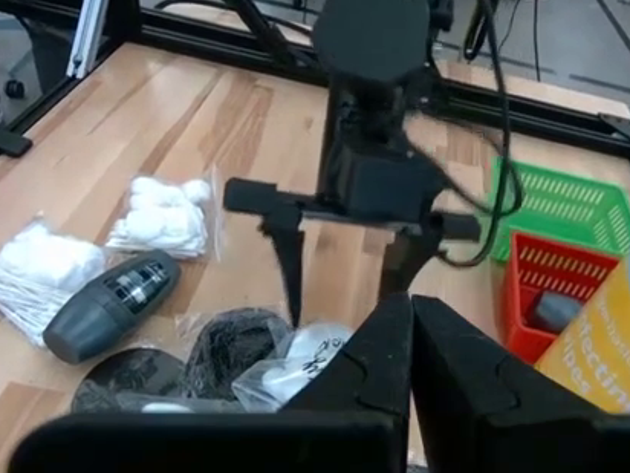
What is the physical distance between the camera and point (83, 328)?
0.349 m

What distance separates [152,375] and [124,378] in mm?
18

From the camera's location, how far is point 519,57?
307.4 cm

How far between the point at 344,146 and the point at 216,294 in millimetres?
185

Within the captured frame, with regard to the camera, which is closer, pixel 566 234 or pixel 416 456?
pixel 416 456

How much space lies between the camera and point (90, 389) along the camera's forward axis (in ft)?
1.148

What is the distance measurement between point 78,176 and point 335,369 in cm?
49.3

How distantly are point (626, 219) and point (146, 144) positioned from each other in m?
0.518

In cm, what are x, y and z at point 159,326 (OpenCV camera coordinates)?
(-11.8, 6.9, 39.8)

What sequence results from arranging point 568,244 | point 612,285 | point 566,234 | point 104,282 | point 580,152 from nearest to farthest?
1. point 612,285
2. point 104,282
3. point 568,244
4. point 566,234
5. point 580,152

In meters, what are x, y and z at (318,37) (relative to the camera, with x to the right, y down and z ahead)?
(0.002, -0.106, 0.263)

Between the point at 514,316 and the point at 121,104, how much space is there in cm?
48.5

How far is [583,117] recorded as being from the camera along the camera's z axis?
0.697m

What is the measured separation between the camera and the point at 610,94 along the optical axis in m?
2.941

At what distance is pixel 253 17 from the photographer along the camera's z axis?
644 mm

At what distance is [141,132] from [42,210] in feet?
0.469

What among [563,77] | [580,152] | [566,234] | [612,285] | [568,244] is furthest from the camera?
[563,77]

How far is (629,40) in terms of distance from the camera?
12.049 feet

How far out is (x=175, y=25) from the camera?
0.708 metres

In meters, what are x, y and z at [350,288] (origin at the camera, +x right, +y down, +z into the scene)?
(0.033, 0.047, 0.448)

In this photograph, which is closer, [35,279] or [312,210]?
[312,210]

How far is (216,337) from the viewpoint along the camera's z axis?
1.243 feet

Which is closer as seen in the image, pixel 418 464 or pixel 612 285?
pixel 612 285
